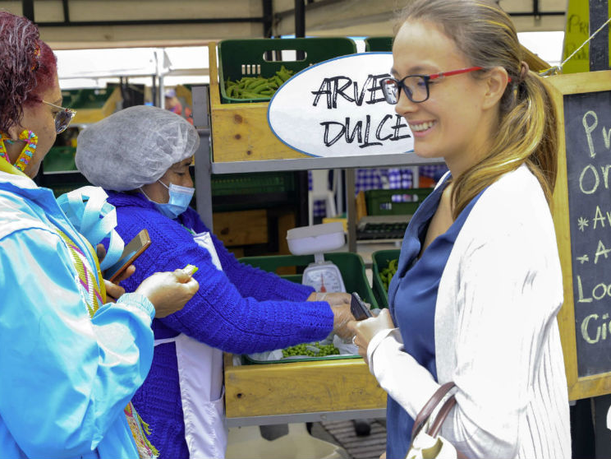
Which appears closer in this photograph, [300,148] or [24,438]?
[24,438]

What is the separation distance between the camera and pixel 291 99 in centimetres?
240

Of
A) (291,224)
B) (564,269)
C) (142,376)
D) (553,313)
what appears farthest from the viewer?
(291,224)

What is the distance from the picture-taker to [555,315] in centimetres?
114

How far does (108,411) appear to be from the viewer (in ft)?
4.19

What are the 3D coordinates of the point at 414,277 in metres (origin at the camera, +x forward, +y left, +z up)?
(1.27, -0.20, -0.09)

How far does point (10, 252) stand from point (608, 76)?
176 cm

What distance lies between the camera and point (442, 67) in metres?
1.20

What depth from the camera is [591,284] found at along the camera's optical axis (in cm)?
211

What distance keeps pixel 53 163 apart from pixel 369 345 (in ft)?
15.0

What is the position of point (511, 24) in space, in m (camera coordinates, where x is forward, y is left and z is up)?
(1.25, -0.38, 0.38)

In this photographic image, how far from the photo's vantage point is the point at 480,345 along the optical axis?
106 cm

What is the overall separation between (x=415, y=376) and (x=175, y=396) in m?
1.44

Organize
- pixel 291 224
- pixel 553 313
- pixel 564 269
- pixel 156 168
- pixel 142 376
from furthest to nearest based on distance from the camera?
1. pixel 291 224
2. pixel 156 168
3. pixel 564 269
4. pixel 142 376
5. pixel 553 313

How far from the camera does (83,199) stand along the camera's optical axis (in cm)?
202

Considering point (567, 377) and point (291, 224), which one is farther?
point (291, 224)

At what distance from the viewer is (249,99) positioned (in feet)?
8.26

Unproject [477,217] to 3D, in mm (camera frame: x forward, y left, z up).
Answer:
(1121, -284, 20)

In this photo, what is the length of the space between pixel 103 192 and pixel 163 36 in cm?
376

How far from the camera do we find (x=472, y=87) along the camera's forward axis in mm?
1215

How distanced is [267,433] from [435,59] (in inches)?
109

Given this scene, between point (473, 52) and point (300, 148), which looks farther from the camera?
point (300, 148)

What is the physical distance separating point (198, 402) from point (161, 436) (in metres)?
0.17
